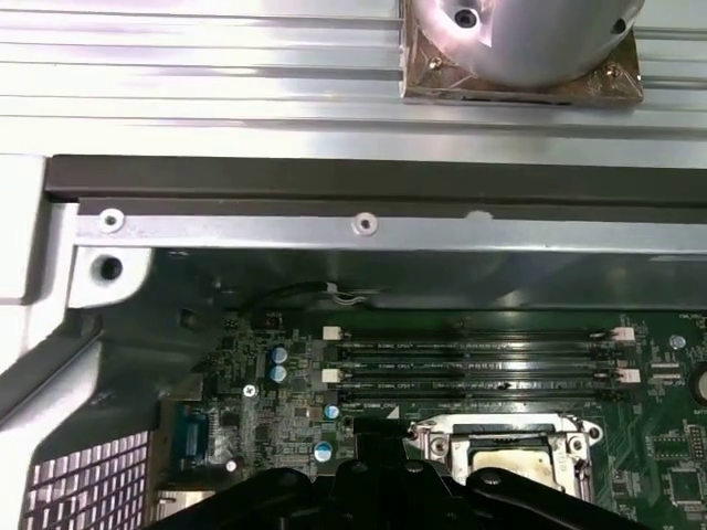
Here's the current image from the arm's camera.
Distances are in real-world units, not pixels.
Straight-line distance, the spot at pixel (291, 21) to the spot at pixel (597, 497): 35 cm.
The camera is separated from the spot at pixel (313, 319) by 24 cm.
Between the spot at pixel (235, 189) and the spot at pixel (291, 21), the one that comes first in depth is the spot at pixel (235, 189).
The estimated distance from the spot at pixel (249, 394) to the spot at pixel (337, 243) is 16 cm.
